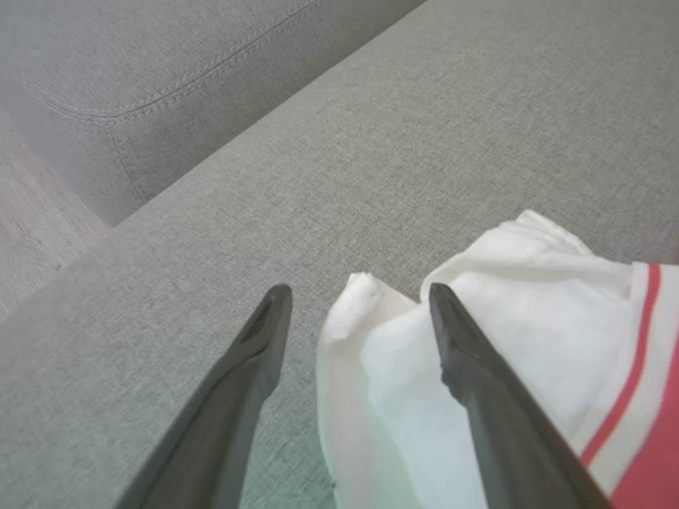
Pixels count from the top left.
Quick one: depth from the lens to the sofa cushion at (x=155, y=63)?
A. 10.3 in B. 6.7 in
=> A
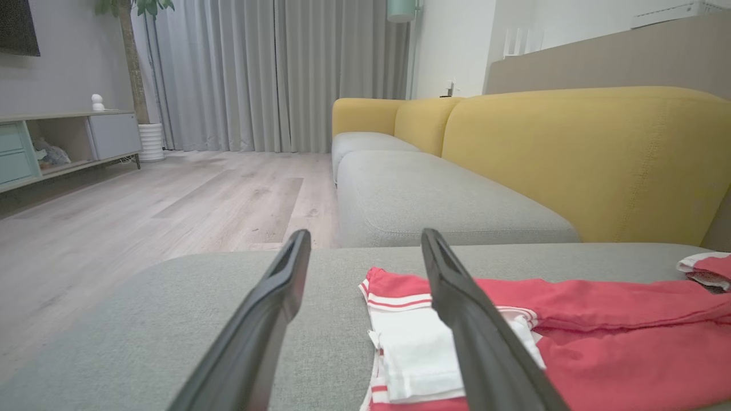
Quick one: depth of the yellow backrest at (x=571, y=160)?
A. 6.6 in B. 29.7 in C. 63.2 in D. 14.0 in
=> B
